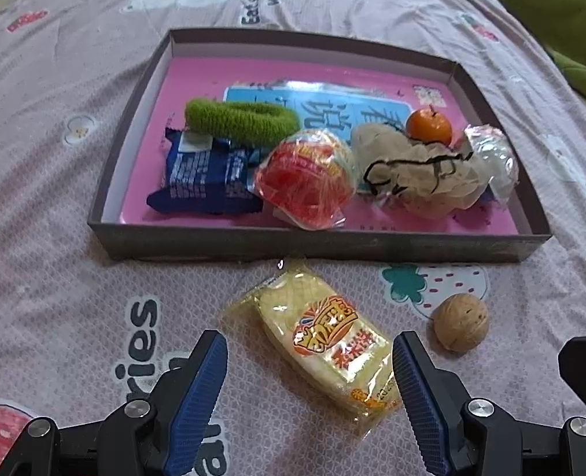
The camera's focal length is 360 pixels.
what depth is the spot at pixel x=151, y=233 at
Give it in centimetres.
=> It's roughly 17.8 cm from the lens.
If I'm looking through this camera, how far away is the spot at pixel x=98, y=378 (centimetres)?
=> It's 15.6 cm away.
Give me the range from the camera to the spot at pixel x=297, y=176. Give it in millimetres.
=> Roughly 178 mm from the viewpoint.
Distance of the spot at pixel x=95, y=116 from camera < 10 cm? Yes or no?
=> no
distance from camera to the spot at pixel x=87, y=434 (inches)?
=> 2.7 in.
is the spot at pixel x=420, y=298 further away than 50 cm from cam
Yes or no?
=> no
